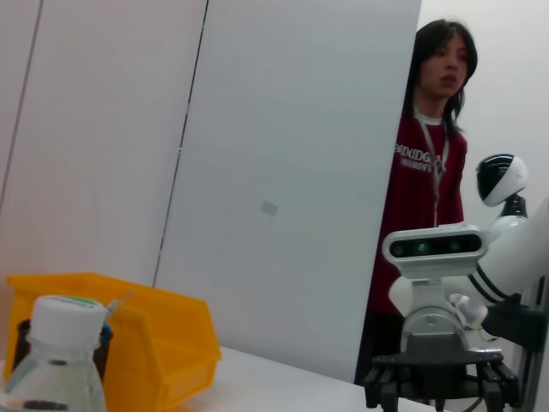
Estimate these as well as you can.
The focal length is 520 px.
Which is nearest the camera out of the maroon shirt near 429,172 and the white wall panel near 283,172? The white wall panel
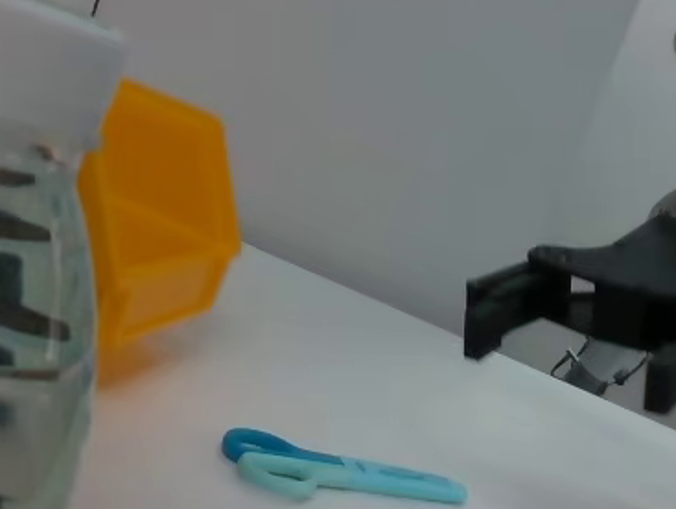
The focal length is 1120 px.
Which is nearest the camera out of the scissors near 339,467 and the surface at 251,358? The scissors near 339,467
